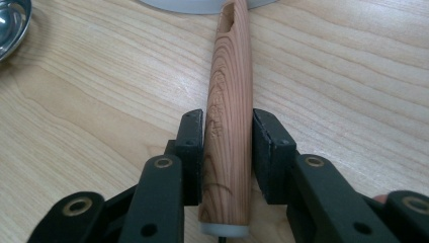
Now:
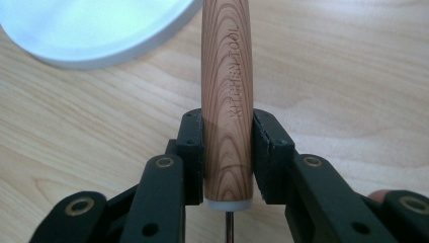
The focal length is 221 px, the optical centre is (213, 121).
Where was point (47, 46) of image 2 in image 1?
out of view
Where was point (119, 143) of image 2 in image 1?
[265, 105]
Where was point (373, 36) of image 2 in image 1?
out of view
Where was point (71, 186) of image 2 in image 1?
hidden
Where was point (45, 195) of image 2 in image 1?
hidden
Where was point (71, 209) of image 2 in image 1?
on the gripper
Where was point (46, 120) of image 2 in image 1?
[157, 74]
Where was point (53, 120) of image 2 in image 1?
[166, 74]
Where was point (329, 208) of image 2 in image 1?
on the gripper
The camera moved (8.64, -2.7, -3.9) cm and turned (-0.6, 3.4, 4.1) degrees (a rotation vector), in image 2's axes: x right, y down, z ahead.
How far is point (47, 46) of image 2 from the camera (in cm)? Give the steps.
Same point in image 1: out of view, so can't triangulate
Estimated depth ≈ 17.6 cm
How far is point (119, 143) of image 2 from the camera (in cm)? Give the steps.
Same point in image 1: (265, 105)
Lens distortion: small
Corrected for the turn = (265, 105) rotated by (0.6, -3.4, -4.1) degrees = (250, 100)
Parallax in x = 250 − 119 = 131 px
Pixels from centre = 250 − 213 = 37 px
Depth = (focal length × move right − pixels from centre × move ahead) / parallax = (221 × 8.64 − 37 × (-3.9)) / 131 = (1909.44 − (-144.3)) / 131 = 2053.74 / 131 = 15.7 cm
